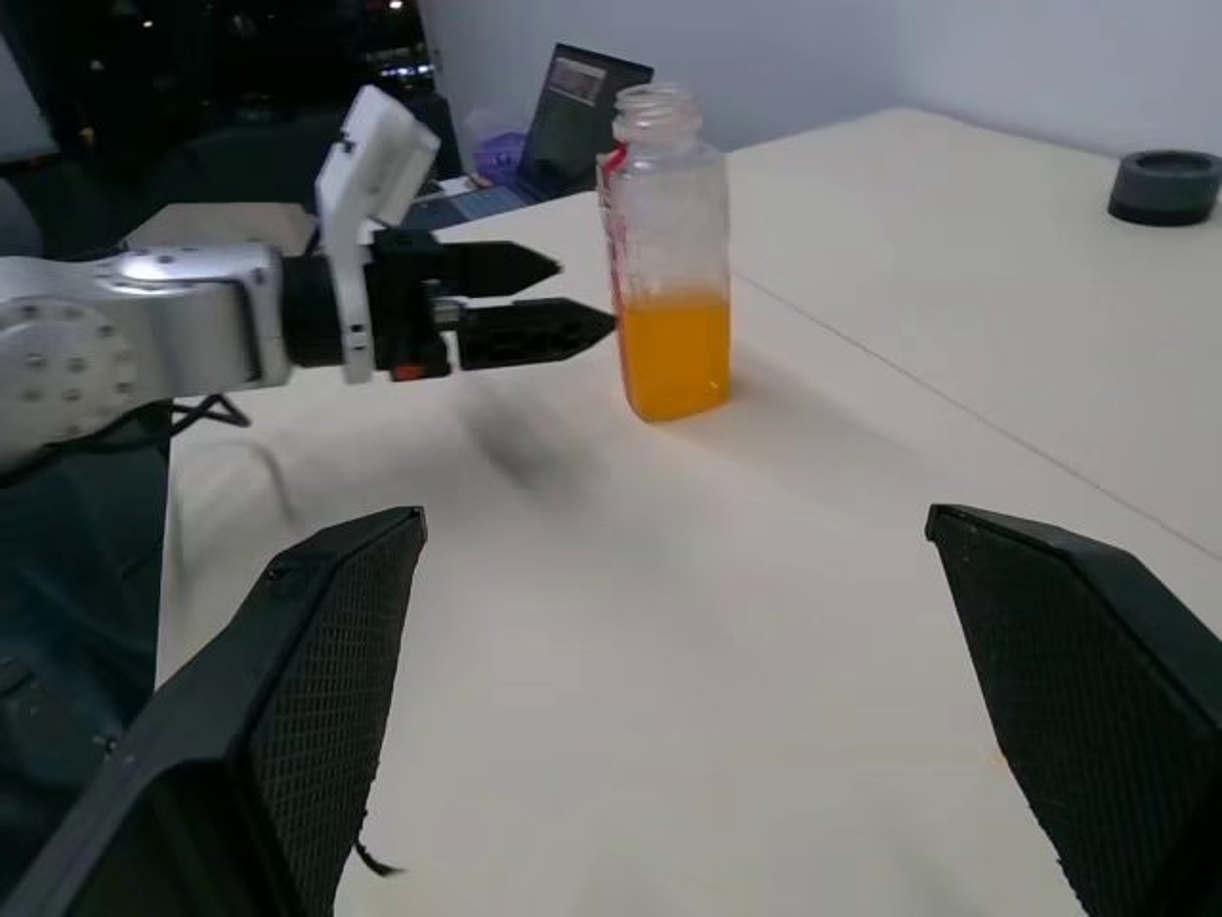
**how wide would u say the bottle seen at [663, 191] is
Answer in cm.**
Around 5.6 cm

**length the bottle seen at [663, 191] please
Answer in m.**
Around 0.159 m

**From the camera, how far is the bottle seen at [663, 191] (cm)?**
Around 33.4 cm

